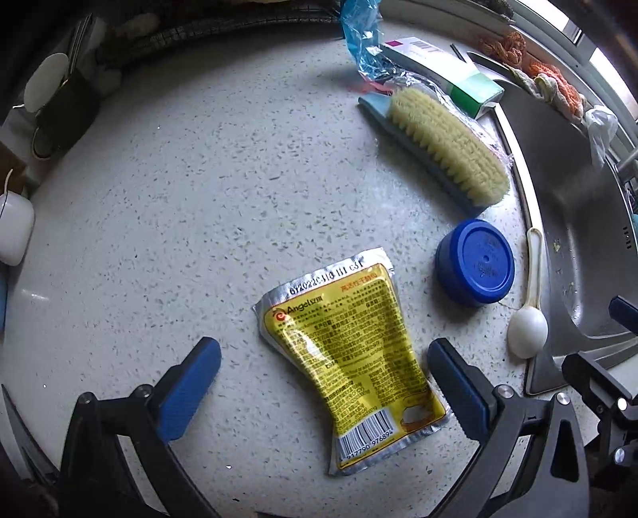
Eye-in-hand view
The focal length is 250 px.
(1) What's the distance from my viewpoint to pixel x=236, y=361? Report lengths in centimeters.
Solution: 10.2
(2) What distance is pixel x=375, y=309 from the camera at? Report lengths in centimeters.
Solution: 10.1
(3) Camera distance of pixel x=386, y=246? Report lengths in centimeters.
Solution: 11.6
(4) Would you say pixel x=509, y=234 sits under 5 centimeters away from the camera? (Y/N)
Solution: N
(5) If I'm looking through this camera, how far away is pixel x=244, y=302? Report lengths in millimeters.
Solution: 109
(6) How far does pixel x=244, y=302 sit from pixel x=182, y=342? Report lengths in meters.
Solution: 0.041
